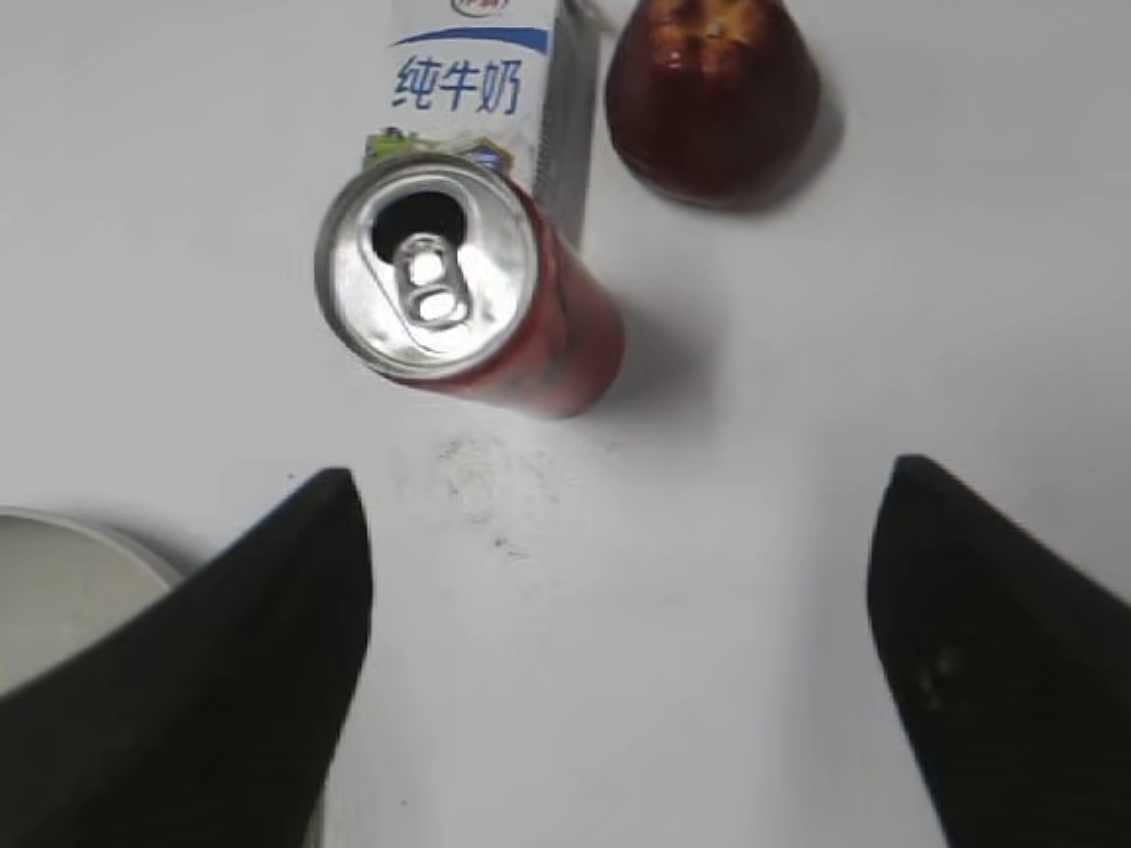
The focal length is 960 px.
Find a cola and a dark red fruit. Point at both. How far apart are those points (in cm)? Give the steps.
Cola: pixel (482, 299), depth ≈ 21.7 cm
Dark red fruit: pixel (711, 81), depth ≈ 28.6 cm
Difference across the image ≈ 8.9 cm
Depth difference = 28.6 - 21.7 = 6.9 cm
Distance = √(difference across the image² + depth difference²) = √(8.9² + 6.9²) = 11.3 cm
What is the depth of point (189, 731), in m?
0.075
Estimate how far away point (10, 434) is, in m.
0.380
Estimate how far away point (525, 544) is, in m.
0.343
